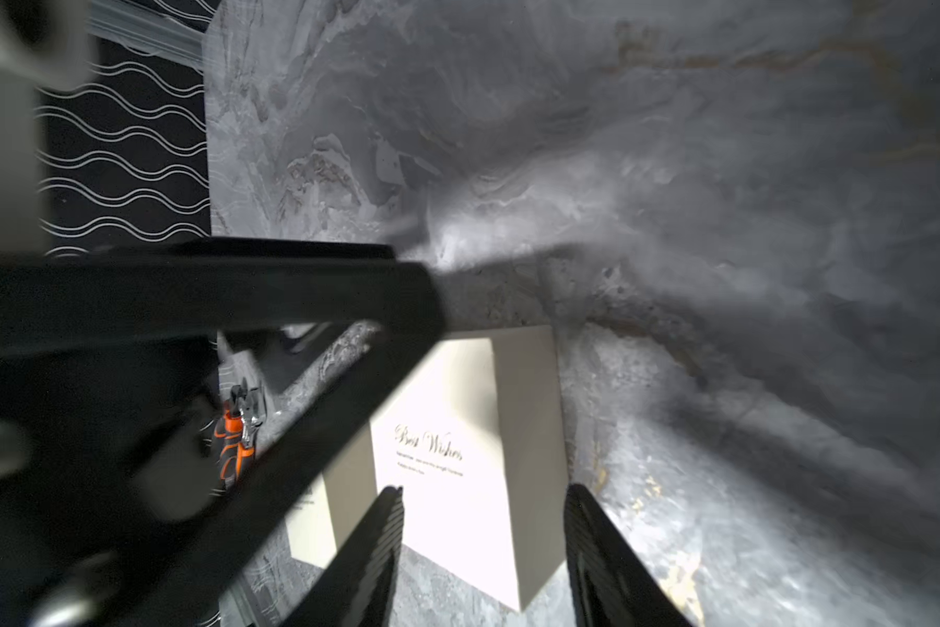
Along the gripper's axis, how far is the box @ x=468, y=427 ahead of the jaws?
0.026 m forward.
In gripper terms, how much left/right and up/down until the tool tip points at the box @ x=468, y=427?
Move 0.007 m to the left and 0.001 m up.
